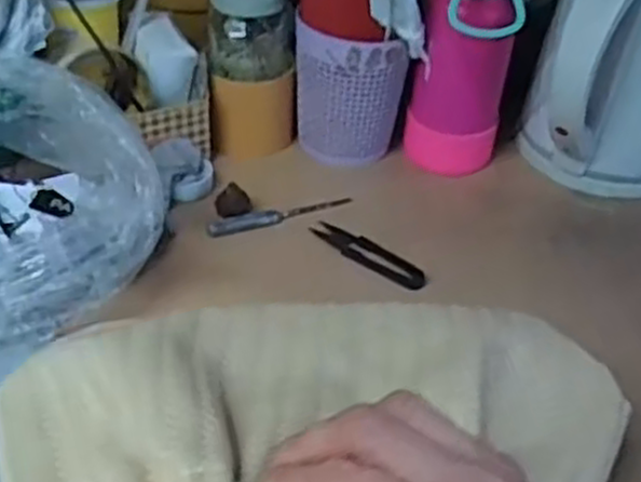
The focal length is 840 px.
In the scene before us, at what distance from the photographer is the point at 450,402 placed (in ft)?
1.24

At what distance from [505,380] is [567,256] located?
26.6 cm

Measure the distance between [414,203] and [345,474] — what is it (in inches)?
17.02

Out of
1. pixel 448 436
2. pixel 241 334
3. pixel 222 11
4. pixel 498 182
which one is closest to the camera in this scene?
pixel 448 436

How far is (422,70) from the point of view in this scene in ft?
2.20

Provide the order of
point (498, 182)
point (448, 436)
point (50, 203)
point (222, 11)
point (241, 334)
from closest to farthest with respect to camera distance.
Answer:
point (448, 436) < point (241, 334) < point (50, 203) < point (222, 11) < point (498, 182)

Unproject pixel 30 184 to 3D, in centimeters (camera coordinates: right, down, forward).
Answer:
(-20.9, -4.1, 60.3)

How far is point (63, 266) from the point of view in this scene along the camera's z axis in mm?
527

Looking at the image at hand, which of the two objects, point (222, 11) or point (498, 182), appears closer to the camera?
point (222, 11)

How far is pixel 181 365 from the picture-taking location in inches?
15.33

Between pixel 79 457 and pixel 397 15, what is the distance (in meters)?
0.40

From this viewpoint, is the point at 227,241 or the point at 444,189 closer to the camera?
the point at 227,241

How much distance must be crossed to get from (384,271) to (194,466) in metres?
0.32

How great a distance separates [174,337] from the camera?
0.42m

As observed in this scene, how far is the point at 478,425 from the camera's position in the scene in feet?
1.22

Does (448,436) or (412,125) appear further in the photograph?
(412,125)

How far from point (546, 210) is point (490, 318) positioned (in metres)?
0.27

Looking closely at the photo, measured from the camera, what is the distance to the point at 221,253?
0.62m

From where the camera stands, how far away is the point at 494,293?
600mm

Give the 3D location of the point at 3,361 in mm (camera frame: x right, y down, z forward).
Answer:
(-194, 74, 510)

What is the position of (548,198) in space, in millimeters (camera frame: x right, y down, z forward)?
(193, -36, 711)

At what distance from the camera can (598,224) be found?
683mm

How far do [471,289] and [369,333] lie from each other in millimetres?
180
